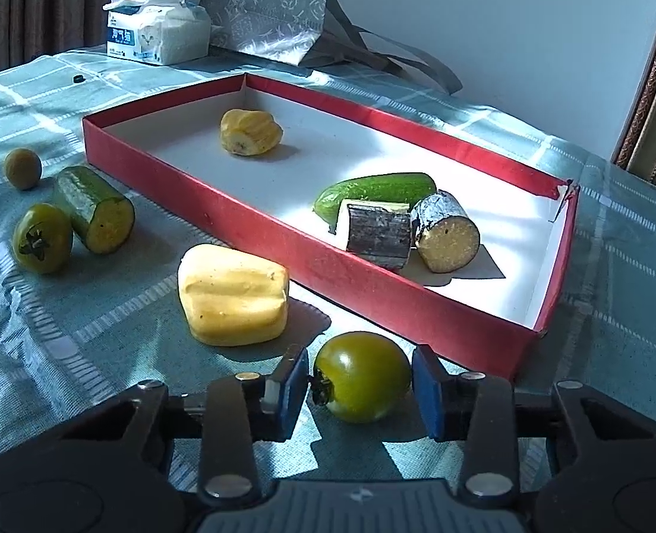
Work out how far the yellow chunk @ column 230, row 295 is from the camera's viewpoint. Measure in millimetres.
180
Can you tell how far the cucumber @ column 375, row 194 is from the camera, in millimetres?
245
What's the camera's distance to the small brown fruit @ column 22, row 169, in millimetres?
238
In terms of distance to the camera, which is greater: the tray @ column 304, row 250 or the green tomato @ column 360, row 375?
tray
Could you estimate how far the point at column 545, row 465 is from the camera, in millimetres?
141
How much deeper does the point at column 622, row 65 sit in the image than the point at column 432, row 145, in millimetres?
196
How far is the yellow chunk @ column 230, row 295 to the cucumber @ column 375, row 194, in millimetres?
106
